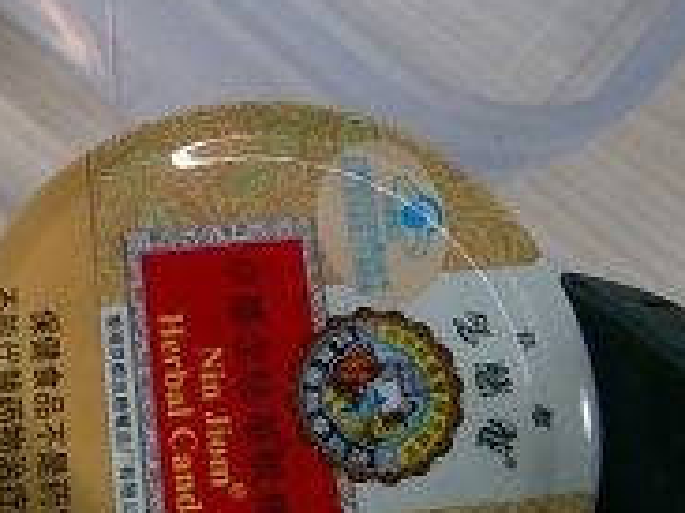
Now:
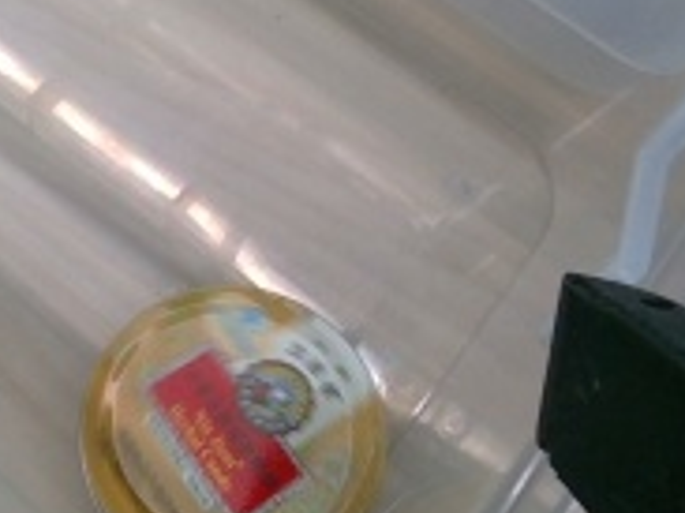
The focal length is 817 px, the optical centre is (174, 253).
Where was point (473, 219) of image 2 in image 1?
out of view
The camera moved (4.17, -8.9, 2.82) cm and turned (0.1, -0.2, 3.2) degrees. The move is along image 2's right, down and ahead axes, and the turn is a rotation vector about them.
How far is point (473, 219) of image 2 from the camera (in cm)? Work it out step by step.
Same point in image 1: out of view, so can't triangulate
Depth by eye ≈ 24.1 cm
